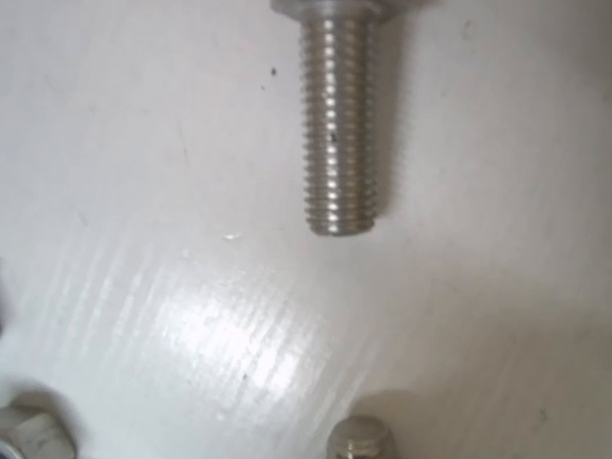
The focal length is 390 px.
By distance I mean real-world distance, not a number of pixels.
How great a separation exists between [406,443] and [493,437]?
21 millimetres

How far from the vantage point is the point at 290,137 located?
9.2 centimetres

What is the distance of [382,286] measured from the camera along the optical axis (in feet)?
0.292

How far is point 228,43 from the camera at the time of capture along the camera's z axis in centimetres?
9.3

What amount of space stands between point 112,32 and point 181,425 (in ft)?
0.296

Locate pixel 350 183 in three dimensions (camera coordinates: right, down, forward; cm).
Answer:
(1.0, -0.8, 7.8)

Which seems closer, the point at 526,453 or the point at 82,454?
the point at 526,453

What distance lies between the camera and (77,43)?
0.102m

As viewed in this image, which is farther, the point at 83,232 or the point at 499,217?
the point at 83,232

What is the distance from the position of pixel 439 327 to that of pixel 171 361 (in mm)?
68

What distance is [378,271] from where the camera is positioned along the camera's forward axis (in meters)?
0.089

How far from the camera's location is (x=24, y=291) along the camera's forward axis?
11.2 cm

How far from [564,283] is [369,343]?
46 mm

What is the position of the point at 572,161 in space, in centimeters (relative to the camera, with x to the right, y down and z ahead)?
(5.7, -1.4, 7.8)

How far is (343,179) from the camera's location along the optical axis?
7.8 centimetres

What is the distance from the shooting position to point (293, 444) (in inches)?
3.84

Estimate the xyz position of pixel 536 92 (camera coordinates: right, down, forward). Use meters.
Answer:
(0.049, -0.027, 0.079)

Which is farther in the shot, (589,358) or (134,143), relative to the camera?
(134,143)

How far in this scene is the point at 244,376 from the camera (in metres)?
0.099

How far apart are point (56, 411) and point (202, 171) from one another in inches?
2.95
